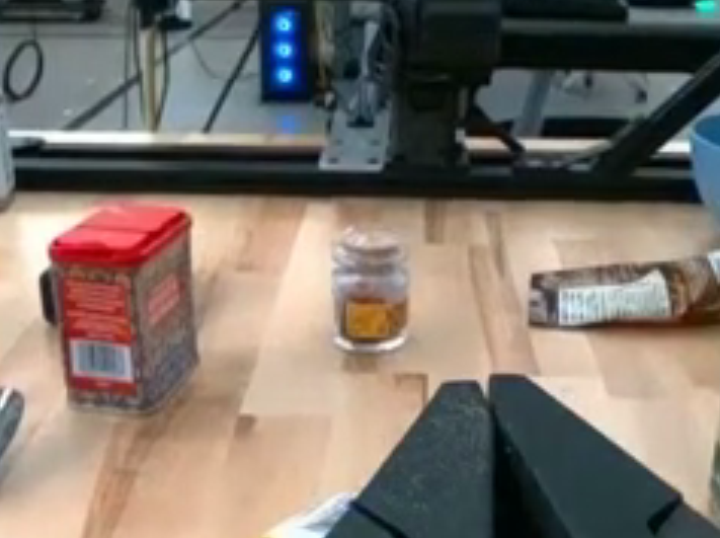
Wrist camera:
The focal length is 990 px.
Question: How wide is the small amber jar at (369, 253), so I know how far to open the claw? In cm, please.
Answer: 4.0

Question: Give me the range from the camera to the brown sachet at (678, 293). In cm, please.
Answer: 55.1

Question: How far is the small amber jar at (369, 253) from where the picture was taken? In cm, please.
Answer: 50.6

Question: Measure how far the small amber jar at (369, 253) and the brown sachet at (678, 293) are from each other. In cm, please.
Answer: 18.0

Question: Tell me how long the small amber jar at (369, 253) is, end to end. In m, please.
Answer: 0.064

